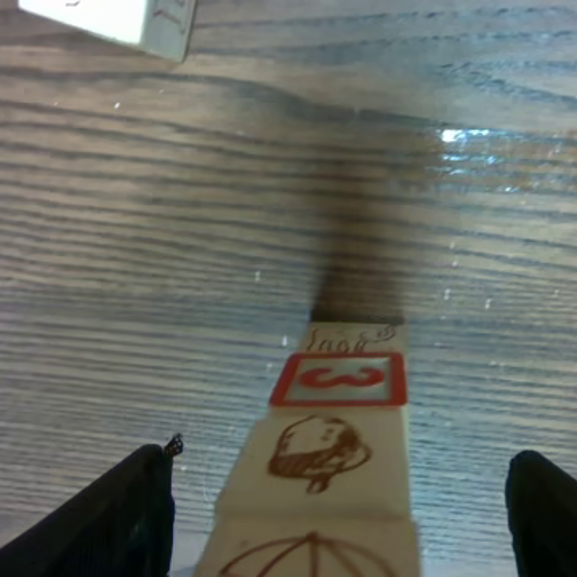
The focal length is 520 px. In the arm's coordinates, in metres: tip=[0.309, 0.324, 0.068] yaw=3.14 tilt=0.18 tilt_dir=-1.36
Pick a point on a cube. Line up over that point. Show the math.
Cube: pixel (319, 467)
Going straight down, the gripper lands at: (351, 477)
Gap right in the picture ~ -0.005 m
Gap up in the picture ~ 0.005 m
Picture right, in the arm's axes = (cos(yaw), sin(yaw)) = (cos(3.14), sin(3.14)) = (-1.000, 0.002)
Picture up, in the arm's axes = (-sin(yaw), cos(yaw)) = (-0.002, -1.000)
Move = gap right * picture right + gap up * picture up = -0.005 * (-1.000, 0.002) + 0.005 * (-0.002, -1.000) = (0.005, -0.005) m
Target = tip + move = (0.309, 0.324) + (0.005, -0.005) = (0.314, 0.319) m
Length of the move = sqrt(0.005**2 + (-0.005)**2) = 0.007 m
Lined up before the move (within 0.02 m)? 0.007 < 0.02, so yes
